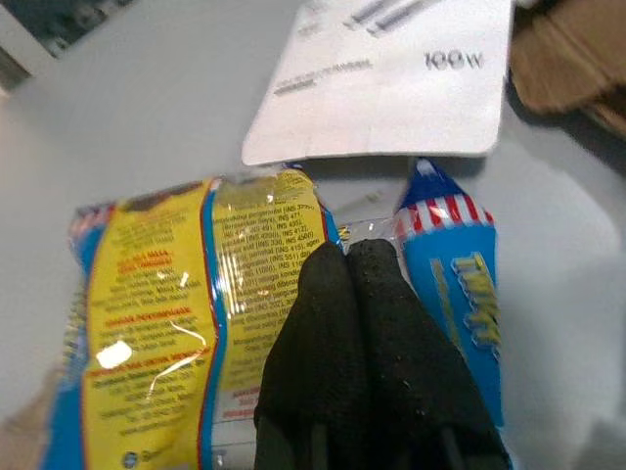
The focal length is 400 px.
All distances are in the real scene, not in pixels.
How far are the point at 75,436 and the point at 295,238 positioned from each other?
7.9 cm

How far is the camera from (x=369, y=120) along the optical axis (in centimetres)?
14.6

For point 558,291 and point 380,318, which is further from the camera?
point 558,291

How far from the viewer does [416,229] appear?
0.384 feet

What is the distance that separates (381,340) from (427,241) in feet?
0.189

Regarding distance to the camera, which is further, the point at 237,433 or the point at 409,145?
the point at 409,145

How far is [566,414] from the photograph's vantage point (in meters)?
0.096

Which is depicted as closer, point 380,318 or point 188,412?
point 380,318

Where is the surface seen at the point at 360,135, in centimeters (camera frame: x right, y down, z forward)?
(1.6, -3.6, 14.4)

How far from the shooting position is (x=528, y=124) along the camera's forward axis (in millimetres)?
148

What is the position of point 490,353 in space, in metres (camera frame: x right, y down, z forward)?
(0.044, 0.030, 0.099)

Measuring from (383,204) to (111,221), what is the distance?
9.4 centimetres

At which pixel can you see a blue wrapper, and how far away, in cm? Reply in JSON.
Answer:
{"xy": [461, 285], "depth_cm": 11.2}

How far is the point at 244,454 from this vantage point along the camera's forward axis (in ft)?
0.314

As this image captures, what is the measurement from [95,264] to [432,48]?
14.1cm

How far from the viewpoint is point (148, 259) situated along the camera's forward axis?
4.77 inches

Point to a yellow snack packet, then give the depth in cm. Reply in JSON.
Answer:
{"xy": [156, 295], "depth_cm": 11.6}

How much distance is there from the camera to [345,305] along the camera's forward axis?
7.0cm

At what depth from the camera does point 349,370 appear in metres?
0.059
